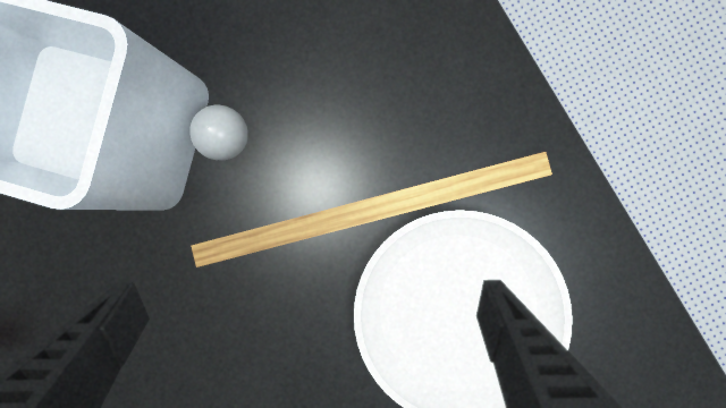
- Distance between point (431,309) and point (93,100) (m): 0.305
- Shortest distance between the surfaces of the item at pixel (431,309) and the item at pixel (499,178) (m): 0.013
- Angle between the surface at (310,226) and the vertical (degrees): 90
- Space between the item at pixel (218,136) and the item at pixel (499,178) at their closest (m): 0.055
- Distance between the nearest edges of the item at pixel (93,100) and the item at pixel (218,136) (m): 0.005
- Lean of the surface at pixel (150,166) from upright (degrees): 0
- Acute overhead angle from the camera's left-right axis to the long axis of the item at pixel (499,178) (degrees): 15
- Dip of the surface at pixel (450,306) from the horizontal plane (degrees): 0
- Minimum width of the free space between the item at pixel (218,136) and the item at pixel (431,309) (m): 0.122
